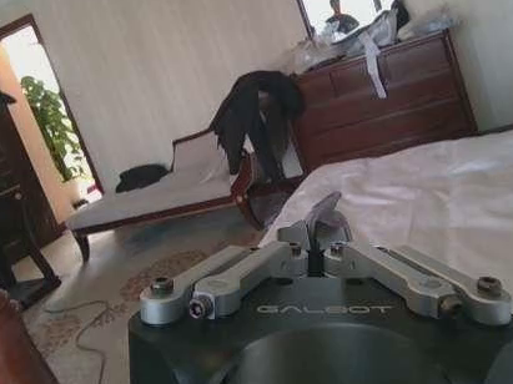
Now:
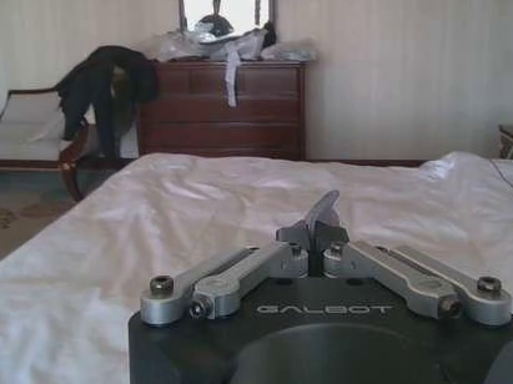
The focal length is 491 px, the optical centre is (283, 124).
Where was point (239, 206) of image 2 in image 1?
[435, 202]
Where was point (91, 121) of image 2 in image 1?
[250, 150]
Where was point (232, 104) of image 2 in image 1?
[382, 95]
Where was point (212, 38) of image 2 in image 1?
[342, 35]
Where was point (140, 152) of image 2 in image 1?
[304, 168]
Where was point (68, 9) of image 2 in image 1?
[202, 52]
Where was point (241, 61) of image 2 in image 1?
[379, 49]
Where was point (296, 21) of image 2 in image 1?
out of view
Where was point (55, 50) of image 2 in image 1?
[201, 93]
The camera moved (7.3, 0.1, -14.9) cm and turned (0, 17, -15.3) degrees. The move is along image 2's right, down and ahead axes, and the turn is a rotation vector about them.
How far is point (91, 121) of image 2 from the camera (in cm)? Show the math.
Same point in image 1: (250, 150)
Lens distortion: small
With the camera's turn undone = (250, 150) rotated by (0, -17, 15.3) degrees = (92, 121)
Parallax in x = 92 - 91 = 1 px, too small to triangulate
Depth ≈ 312.8 cm
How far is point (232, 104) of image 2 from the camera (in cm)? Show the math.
Same point in image 1: (382, 95)
Lens distortion: small
With the camera's turn undone = (382, 95) rotated by (0, -17, 15.3) degrees = (241, 103)
Parallax in x = 241 - 232 = 9 px, too small to triangulate
Depth ≈ 325.6 cm
